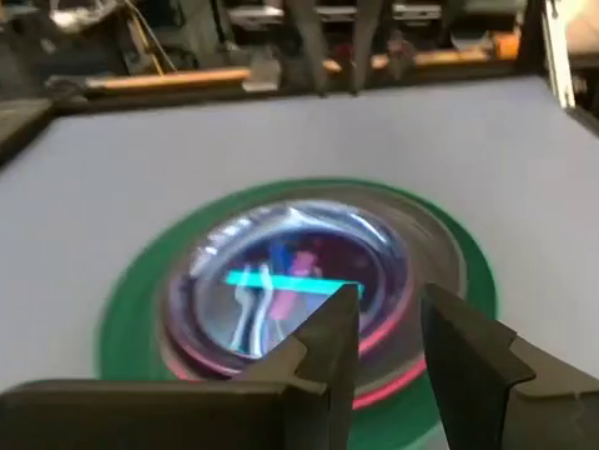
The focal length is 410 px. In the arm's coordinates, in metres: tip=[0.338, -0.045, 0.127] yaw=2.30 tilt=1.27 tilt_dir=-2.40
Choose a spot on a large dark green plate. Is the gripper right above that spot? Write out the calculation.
Large dark green plate: pixel (122, 326)
Spot straight below the gripper: below the image
Gap right in the image ≈ -0.156 m
Gap up in the image ≈ 0.088 m
Image right, in the arm's axes = (cos(yaw), sin(yaw)) = (cos(2.30), sin(2.30)) = (-0.666, 0.746)
Image up, in the arm's axes = (-sin(yaw), cos(yaw)) = (-0.746, -0.666)
Move = gap right × image right + gap up × image up = -0.156 × (-0.666, 0.746) + 0.088 × (-0.746, -0.666) = (0.038, -0.175) m
Target = tip + move = (0.338, -0.045) + (0.038, -0.175) = (0.376, -0.220) m
Length of the move = √(0.038² + (-0.175)²) = 0.179 m
Lined up (within 0.02 m)? 0.179 ≥ 0.02, so no
